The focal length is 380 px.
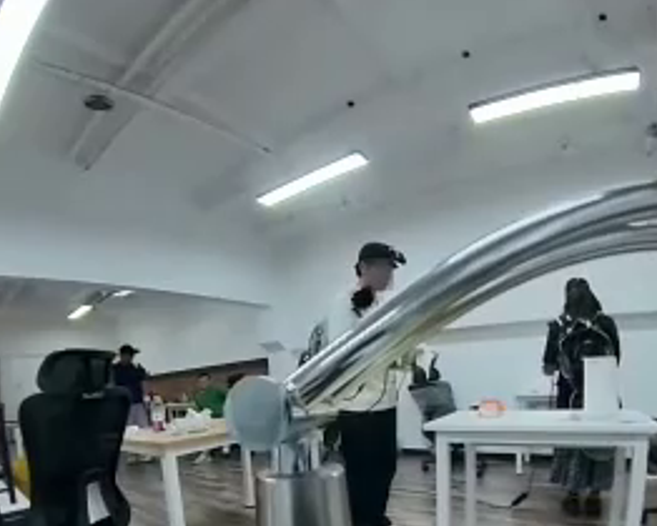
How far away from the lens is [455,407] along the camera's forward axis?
3.882 metres

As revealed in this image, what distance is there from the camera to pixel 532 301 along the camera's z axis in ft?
12.052

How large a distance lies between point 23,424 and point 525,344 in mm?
4064

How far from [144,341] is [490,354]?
490.9 cm

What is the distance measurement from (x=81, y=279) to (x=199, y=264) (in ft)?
4.846

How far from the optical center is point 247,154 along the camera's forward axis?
4.199 meters

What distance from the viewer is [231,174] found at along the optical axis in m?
4.490

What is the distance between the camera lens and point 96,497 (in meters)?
1.114

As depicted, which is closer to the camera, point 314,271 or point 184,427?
point 184,427

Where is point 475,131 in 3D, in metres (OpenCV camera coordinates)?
(1.392, -1.334, 3.793)

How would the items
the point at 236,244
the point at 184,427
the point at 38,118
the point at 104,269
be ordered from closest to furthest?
the point at 184,427
the point at 38,118
the point at 104,269
the point at 236,244

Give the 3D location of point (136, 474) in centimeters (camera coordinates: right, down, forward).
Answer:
(-229.6, 232.2, 363.8)

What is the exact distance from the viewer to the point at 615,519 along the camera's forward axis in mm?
1317

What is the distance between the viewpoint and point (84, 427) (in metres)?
1.147

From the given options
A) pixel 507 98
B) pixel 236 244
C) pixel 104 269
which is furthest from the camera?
pixel 236 244

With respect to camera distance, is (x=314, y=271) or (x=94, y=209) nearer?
(x=94, y=209)

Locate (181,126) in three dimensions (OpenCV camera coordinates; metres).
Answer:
(-1.352, -1.362, 3.683)

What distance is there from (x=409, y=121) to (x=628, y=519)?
360.7 centimetres

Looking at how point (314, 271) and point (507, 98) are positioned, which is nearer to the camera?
point (507, 98)

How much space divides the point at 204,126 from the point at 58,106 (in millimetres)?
1407

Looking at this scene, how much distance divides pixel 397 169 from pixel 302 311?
86.41 inches

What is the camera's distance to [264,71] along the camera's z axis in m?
3.266

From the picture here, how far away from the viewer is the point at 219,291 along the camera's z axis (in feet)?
15.691
